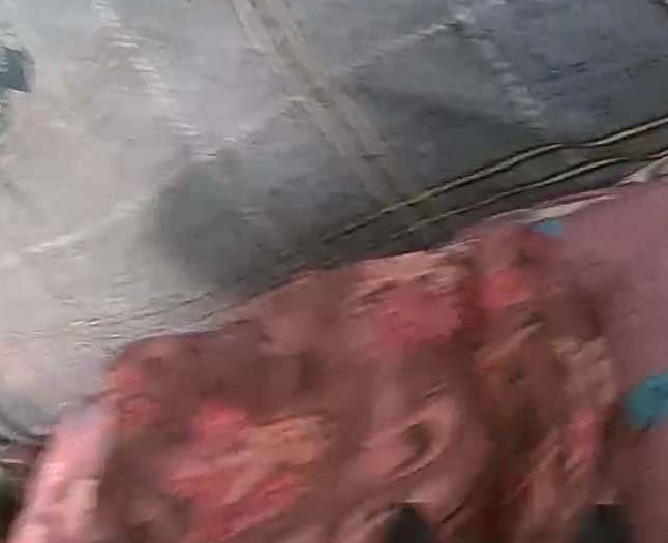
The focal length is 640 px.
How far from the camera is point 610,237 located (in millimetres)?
203

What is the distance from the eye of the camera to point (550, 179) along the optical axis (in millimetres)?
262

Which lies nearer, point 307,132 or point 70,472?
point 307,132

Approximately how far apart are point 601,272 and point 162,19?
26.2cm

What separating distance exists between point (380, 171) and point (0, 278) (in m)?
0.382

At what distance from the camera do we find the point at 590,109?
241 millimetres

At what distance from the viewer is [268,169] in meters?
0.333

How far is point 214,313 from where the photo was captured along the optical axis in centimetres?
39.9

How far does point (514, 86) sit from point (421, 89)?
4.2 centimetres

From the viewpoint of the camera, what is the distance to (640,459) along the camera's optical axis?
146mm

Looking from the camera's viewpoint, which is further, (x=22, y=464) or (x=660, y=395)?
(x=22, y=464)

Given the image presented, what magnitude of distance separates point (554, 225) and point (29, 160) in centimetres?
36.9

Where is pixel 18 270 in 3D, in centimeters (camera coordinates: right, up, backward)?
(-26.9, 0.8, -48.9)

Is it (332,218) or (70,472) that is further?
(70,472)

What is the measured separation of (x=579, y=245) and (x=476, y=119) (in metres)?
0.085

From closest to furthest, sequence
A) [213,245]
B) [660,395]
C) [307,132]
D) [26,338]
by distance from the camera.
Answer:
[660,395] < [307,132] < [213,245] < [26,338]

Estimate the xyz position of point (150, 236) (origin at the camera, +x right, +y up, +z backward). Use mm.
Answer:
(-119, 24, -397)

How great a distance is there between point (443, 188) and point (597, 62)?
0.092 m

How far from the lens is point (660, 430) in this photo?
147 mm

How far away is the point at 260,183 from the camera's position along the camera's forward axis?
13.37 inches

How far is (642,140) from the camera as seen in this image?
23.2cm

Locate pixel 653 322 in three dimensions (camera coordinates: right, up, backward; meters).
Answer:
(0.093, -0.014, -0.169)

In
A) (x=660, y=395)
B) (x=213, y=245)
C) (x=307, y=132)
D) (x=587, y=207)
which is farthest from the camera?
(x=213, y=245)
